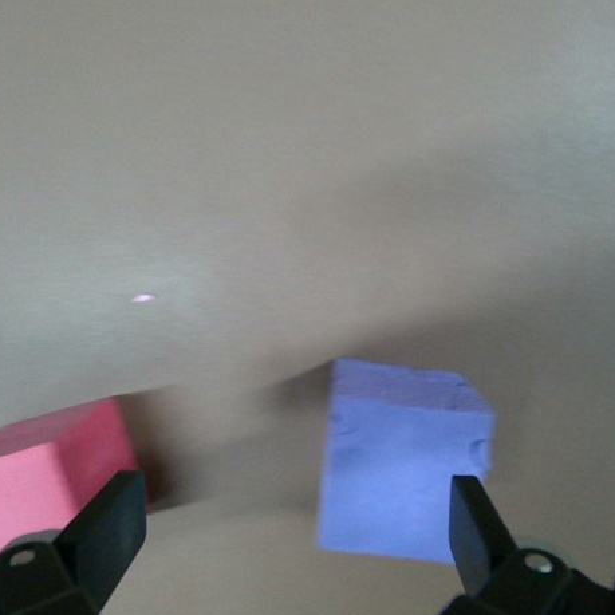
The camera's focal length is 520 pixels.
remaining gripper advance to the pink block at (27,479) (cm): 3.6
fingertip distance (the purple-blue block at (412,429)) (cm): 5.4
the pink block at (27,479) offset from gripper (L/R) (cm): 10.8 to the left
